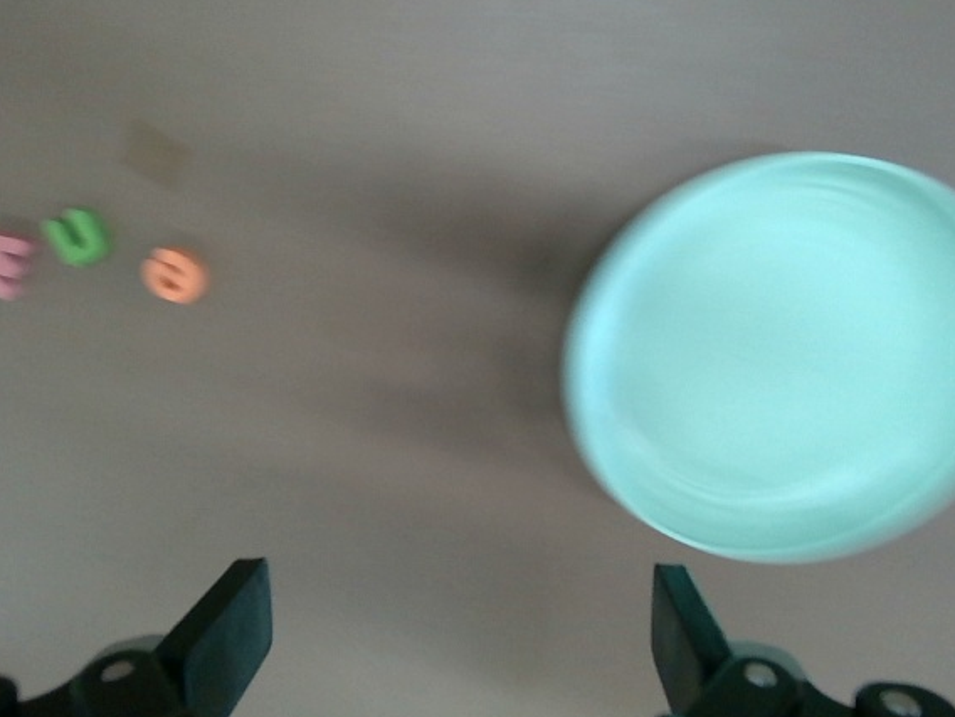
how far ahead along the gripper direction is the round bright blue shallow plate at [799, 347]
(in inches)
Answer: The round bright blue shallow plate at [799, 347] is 6.0 in ahead.
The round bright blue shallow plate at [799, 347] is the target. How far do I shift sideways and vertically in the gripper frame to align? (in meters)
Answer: In the end effector's frame, pointing the fingers straight at the round bright blue shallow plate at [799, 347] calls for a shift of 0.151 m right and 0.039 m up.
